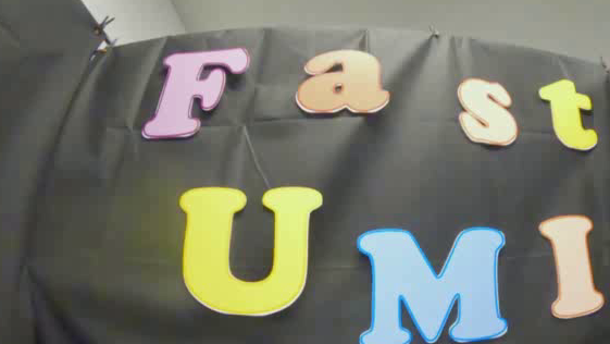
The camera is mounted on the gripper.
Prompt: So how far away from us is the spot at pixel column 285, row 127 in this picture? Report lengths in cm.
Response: It's about 93.0 cm away.

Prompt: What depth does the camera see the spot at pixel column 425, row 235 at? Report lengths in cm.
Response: Around 76.9 cm.

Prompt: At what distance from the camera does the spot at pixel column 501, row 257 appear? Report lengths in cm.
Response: Its depth is about 72.2 cm.

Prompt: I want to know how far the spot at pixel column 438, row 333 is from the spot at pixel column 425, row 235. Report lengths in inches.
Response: 10.5 in or so.

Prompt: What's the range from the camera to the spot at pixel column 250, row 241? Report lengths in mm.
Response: Its depth is about 787 mm.

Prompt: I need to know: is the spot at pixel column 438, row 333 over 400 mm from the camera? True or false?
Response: True.

